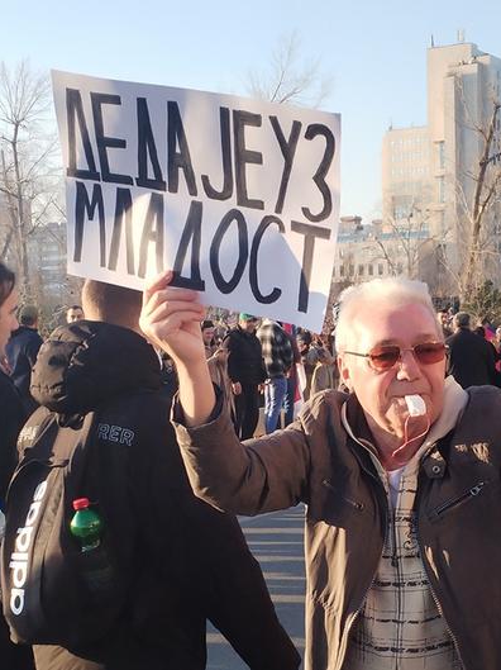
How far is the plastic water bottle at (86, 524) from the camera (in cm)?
238.5
